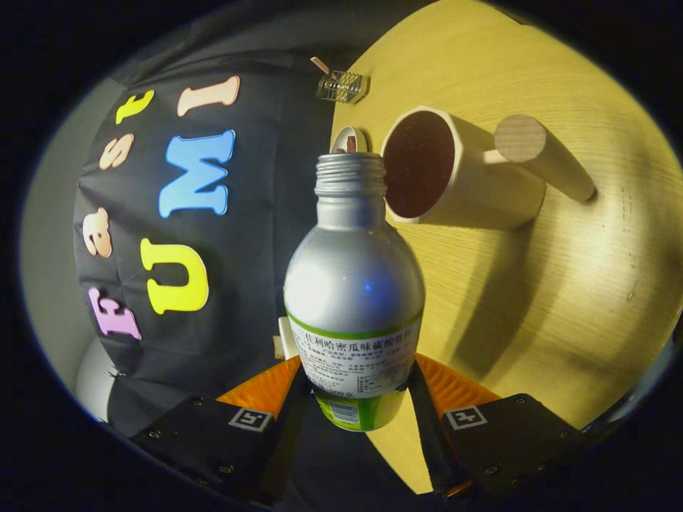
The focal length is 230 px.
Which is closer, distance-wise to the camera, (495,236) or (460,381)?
(460,381)

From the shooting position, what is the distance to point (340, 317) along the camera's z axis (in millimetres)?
78

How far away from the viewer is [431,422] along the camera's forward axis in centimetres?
6.3

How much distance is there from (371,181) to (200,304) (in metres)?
0.865

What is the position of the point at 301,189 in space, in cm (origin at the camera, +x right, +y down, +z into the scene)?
(-13.8, -25.7, 75.1)

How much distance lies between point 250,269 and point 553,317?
79.4 cm

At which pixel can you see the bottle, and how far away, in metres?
(354, 285), 0.078 metres

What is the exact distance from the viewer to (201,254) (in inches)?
27.76

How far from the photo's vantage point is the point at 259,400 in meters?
0.083

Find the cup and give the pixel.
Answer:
(453, 173)

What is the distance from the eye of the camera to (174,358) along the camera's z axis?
71.6 cm

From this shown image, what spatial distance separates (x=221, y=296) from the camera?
0.743 meters

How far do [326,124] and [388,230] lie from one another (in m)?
0.839

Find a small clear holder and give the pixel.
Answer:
(342, 85)

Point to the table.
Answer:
[574,299]

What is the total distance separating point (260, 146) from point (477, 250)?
2.526 feet

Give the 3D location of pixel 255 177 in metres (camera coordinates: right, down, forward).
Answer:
(-0.294, -0.303, 0.707)

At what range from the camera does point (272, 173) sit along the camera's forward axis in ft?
2.360

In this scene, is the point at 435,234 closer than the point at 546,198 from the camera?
No

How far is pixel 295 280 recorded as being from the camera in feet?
0.287

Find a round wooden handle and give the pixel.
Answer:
(541, 153)

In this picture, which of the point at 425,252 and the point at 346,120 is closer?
the point at 425,252
